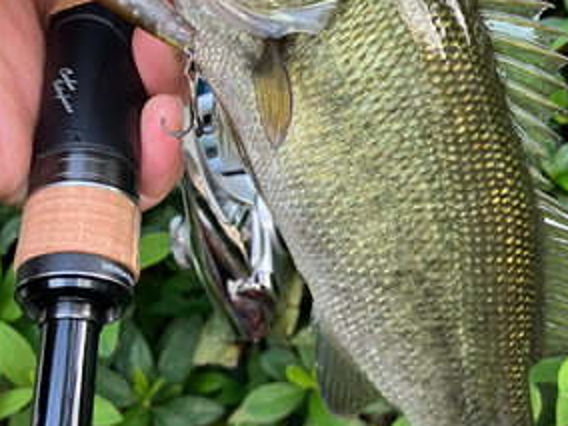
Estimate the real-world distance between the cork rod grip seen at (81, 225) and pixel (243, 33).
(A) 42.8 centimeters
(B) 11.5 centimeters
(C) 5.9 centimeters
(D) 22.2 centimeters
(C)

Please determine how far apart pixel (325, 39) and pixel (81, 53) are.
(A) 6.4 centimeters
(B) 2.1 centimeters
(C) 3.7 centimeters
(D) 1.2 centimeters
(A)

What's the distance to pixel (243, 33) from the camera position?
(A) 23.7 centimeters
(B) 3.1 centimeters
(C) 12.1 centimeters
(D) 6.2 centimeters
(A)

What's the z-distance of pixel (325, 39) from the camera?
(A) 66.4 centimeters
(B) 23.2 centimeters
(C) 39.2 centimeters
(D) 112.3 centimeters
(B)

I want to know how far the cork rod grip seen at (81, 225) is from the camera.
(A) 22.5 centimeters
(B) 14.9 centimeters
(A)

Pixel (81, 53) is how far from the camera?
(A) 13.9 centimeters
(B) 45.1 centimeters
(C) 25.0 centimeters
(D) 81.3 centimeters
(C)

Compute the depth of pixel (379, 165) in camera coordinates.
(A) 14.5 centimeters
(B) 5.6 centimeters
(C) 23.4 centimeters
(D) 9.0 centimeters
(C)

